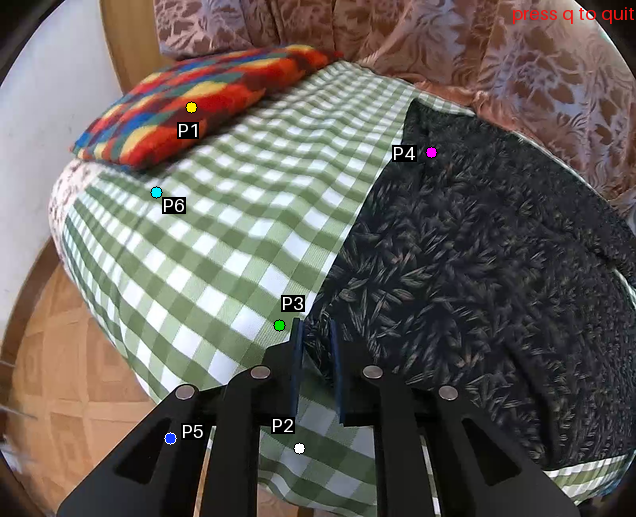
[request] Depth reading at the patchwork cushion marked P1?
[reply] About 20.5cm.
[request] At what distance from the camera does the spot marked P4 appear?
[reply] About 21.4cm.
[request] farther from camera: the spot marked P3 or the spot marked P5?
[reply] The spot marked P3.
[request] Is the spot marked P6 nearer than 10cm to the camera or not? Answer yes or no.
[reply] No.
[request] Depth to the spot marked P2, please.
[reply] About 9.9cm.
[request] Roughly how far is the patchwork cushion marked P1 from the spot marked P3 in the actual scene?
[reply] About 25.1cm.
